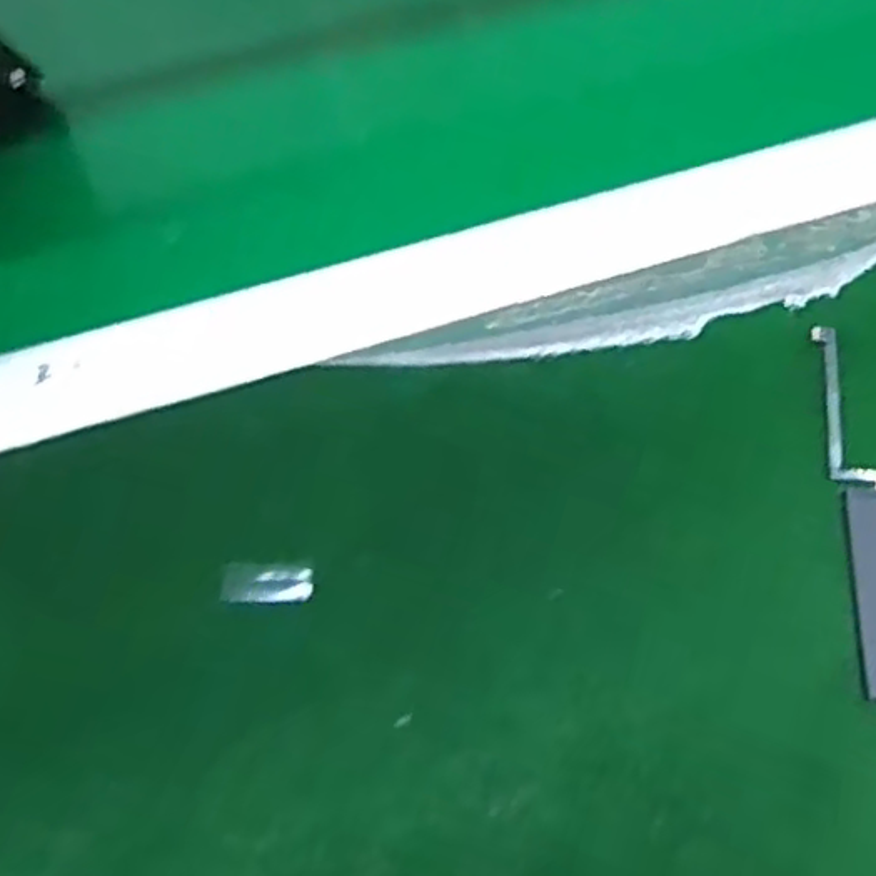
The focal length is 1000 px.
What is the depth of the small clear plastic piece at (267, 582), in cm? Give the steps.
Endpoints: (221, 584), (315, 584)
Physical span ≈ 3.5 cm
Span in pixels = 315 − 221 = 94 px
Depth = focal length × physical span ÷ span in pixels = 1000 × 3.5 ÷ 94 = 37.2 cm
